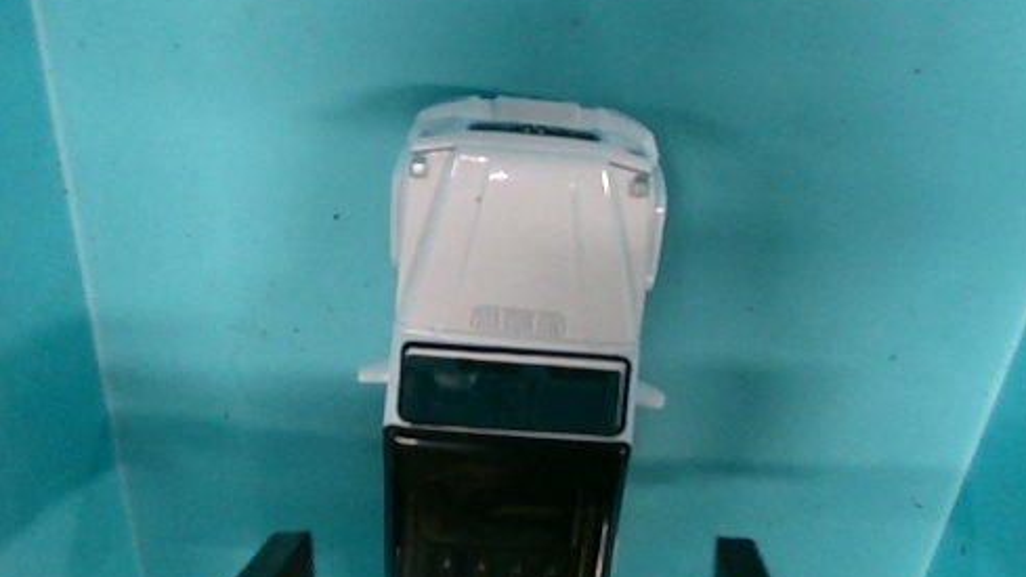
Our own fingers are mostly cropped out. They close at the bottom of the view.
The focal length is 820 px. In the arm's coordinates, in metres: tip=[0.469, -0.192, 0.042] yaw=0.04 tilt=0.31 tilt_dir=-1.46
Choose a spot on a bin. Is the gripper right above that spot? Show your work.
Bin: at (215, 84)
Going straight down, the gripper lands at: (520, 569)
Gap right in the picture: about -0.059 m
Gap up in the picture: about 0.090 m
Picture right, in the arm's axes = (cos(yaw), sin(yaw)) = (cos(0.04), sin(0.04)) = (0.999, 0.040)
Picture up, in the arm's axes = (-sin(yaw), cos(yaw)) = (-0.040, 0.999)
Move = gap right * picture right + gap up * picture up = -0.059 * (0.999, 0.040) + 0.090 * (-0.040, 0.999) = (-0.063, 0.088) m
Target = tip + move = (0.469, -0.192) + (-0.063, 0.088) = (0.406, -0.104) m
Distance to move = sqrt((-0.063)^2 + 0.088^2) = 0.108 m
Lined up (within 0.02 m)? 0.108 >= 0.02, so no
